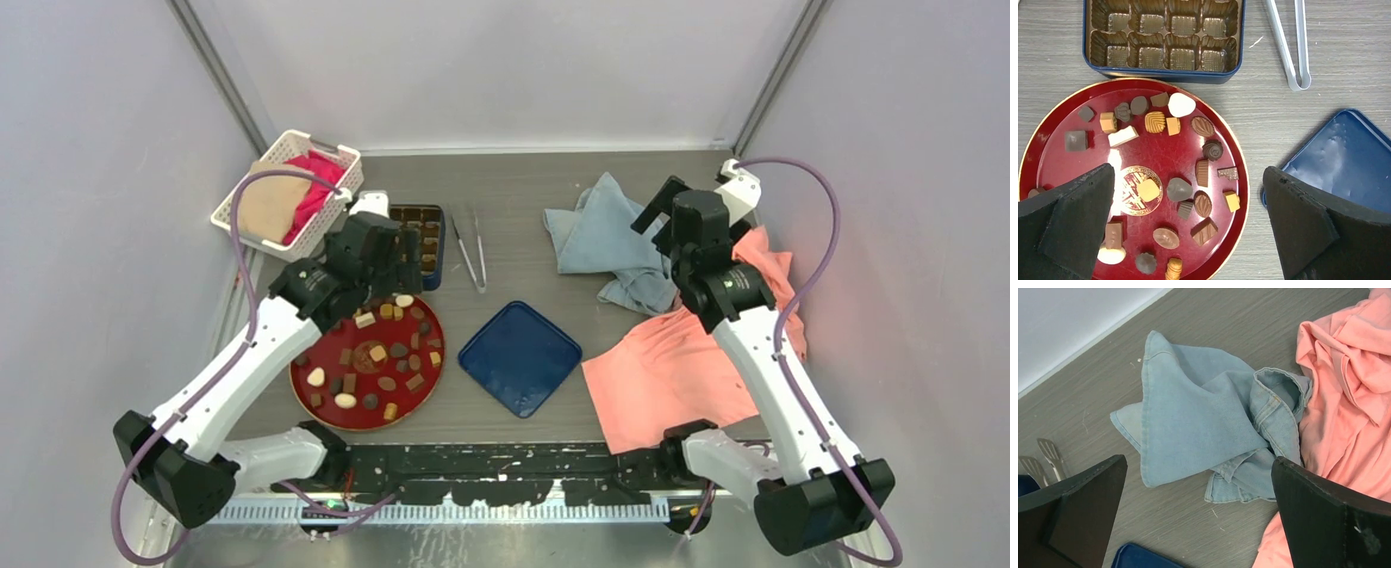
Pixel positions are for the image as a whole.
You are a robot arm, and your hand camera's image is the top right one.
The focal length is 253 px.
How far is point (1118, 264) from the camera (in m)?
0.36
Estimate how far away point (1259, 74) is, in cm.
34.7
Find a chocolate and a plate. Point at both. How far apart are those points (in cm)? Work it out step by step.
Chocolate: pixel (1180, 189), depth: about 33.0 cm
Plate: pixel (1149, 152), depth: about 34.7 cm
Offset across the image: about 6.3 cm
Depth offset = 34.7 - 33.0 = 1.7 cm
Straight-line distance = sqrt(offset across the image^2 + depth offset^2) = sqrt(6.3^2 + 1.7^2) = 6.5 cm
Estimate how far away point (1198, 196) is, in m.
0.34
